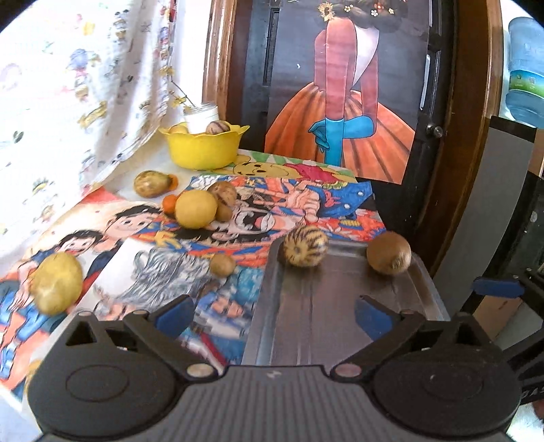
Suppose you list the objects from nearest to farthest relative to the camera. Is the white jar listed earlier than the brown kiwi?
no

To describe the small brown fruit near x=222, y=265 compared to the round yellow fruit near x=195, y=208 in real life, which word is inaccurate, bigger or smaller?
bigger

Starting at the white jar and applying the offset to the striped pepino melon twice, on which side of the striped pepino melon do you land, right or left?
right

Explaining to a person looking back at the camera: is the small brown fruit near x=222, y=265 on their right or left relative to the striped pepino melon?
right

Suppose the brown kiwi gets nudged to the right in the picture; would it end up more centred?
no

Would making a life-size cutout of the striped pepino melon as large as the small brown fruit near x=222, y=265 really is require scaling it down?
yes

